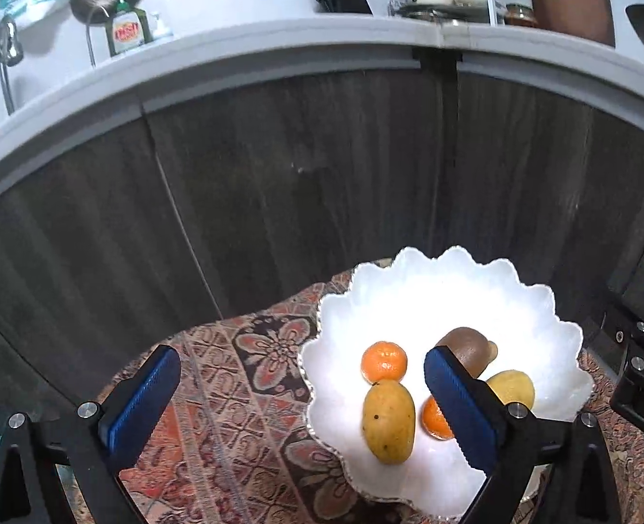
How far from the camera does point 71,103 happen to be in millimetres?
189

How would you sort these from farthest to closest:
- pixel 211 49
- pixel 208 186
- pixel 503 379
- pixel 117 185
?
pixel 208 186, pixel 117 185, pixel 211 49, pixel 503 379

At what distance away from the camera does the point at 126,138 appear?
258 millimetres

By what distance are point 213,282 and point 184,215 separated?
0.115 metres

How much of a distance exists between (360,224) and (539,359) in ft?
1.116

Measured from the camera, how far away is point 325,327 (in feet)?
0.904

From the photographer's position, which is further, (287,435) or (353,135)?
(353,135)

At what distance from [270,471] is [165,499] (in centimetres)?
11.1

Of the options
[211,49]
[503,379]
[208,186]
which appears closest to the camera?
[503,379]

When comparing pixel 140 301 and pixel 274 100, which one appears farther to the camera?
pixel 140 301

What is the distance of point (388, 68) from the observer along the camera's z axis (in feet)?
1.162

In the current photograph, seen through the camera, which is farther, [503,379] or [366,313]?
[366,313]

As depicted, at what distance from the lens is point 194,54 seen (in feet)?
0.757

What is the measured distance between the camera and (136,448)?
61 mm

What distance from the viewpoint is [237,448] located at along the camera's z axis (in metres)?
0.233

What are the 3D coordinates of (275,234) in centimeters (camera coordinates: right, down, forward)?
(-6.8, -4.0, 42.3)

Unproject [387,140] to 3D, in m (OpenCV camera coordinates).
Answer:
(0.103, -0.186, 0.422)

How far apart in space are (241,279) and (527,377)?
0.394 m

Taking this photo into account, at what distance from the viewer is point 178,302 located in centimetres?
40.6

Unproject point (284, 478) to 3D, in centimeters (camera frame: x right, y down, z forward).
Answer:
(-3.0, 19.2, 21.1)

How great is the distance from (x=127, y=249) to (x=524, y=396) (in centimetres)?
46.6

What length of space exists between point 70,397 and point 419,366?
2.071ft

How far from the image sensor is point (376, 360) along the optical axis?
26.1 centimetres
